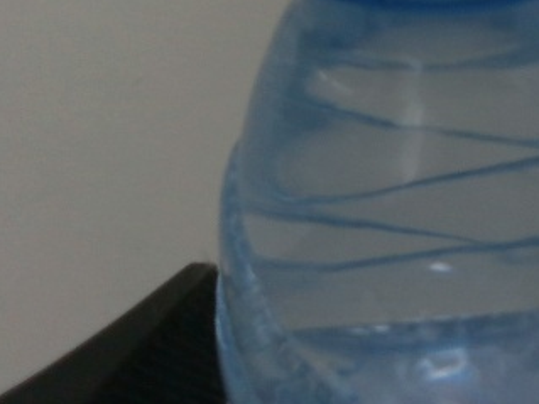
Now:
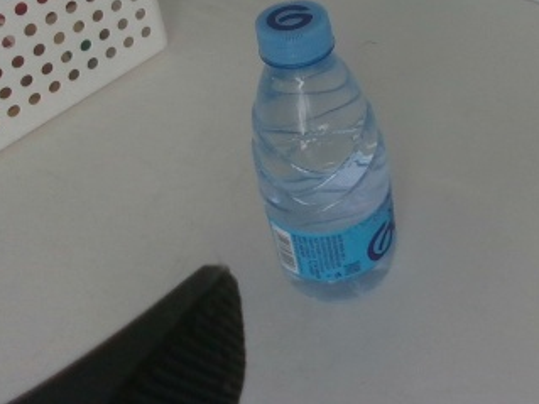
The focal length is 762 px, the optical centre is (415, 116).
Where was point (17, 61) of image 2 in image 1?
out of view
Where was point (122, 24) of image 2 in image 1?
out of view
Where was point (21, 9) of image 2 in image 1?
out of view
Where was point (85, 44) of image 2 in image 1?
out of view
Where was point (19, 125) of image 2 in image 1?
out of view
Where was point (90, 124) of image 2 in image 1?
out of view
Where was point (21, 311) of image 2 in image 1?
out of view
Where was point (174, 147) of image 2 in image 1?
out of view
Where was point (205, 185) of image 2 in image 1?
out of view
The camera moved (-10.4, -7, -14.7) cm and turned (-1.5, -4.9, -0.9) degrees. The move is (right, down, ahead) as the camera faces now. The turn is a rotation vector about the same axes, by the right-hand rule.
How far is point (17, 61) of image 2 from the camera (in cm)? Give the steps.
Match in image 1: out of view, so can't triangulate
Depth ~ 48.8 cm
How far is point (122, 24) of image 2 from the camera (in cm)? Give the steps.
Match in image 1: out of view, so can't triangulate
Depth ~ 55.2 cm
